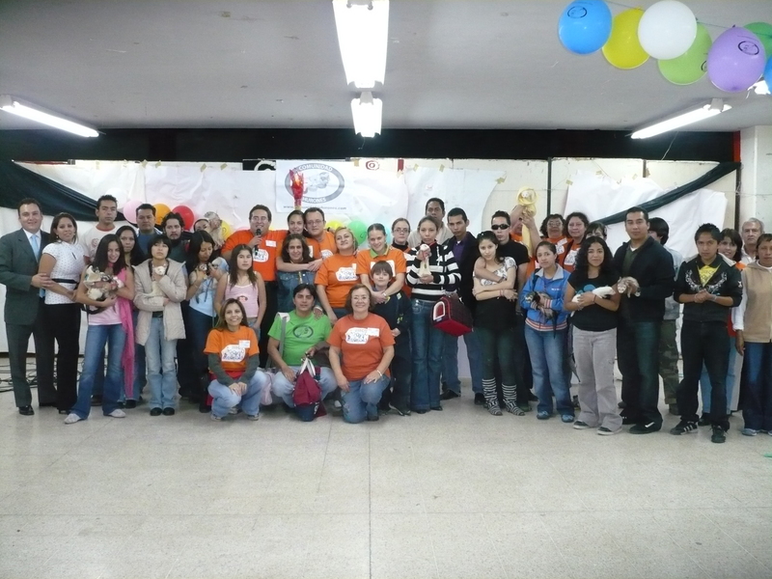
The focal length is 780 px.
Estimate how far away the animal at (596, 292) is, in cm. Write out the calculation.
Opposite edges: (572, 299), (615, 292)
Physical size: about 33.4 cm
Apparent size = sqrt((615 - 572)^2 + (299 - 292)^2) = 44 px
Depth = focal length * physical size / apparent size = 780 * 33.4 / 44 = 592.1 cm
